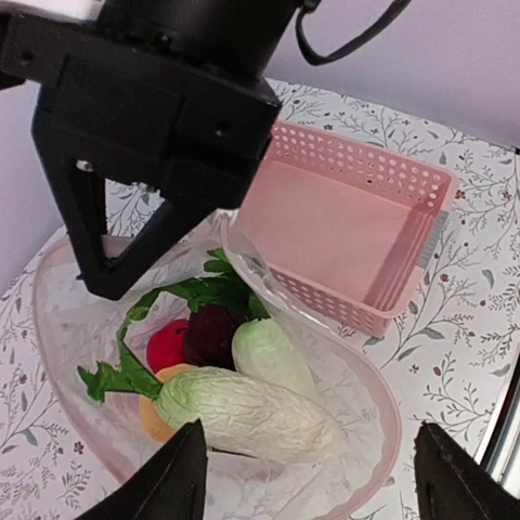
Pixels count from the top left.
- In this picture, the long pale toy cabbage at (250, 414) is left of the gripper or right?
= left
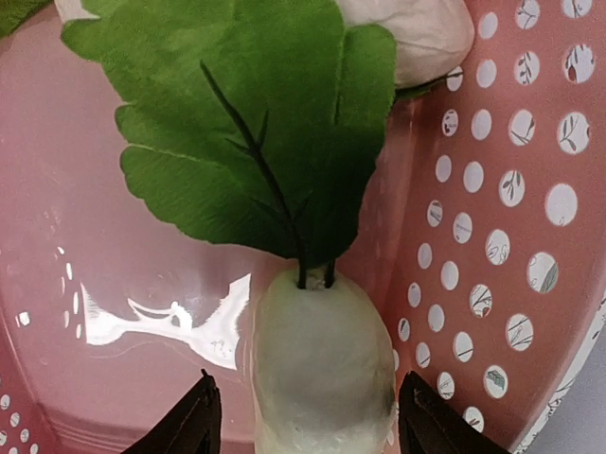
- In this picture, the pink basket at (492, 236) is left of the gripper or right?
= right
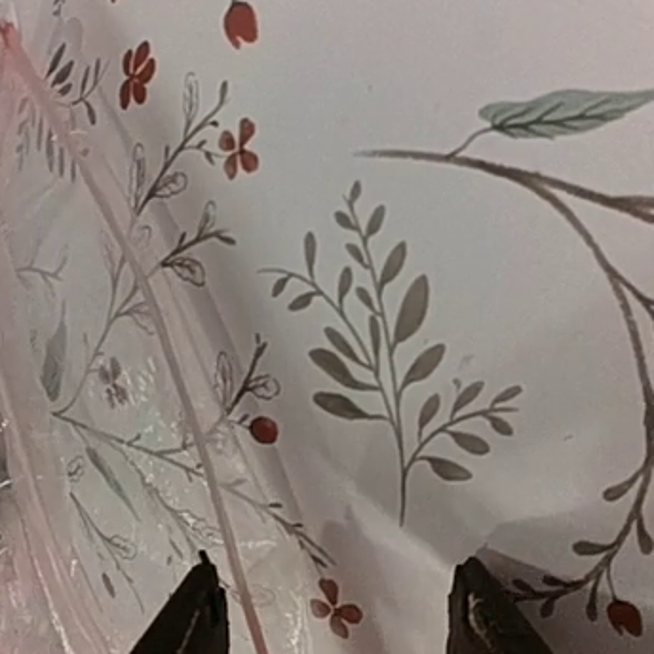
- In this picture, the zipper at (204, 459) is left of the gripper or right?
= left
